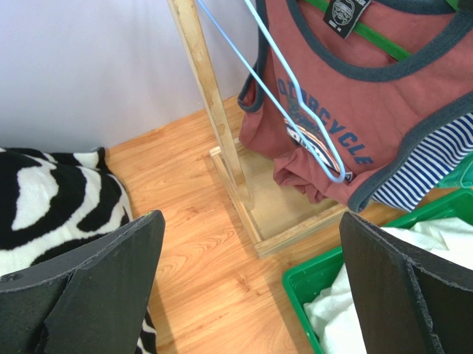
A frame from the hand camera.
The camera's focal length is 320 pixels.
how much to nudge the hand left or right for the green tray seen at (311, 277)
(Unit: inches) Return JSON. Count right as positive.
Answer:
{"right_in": 3.9}
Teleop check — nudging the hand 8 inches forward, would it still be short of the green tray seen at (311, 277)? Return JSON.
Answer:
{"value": false}
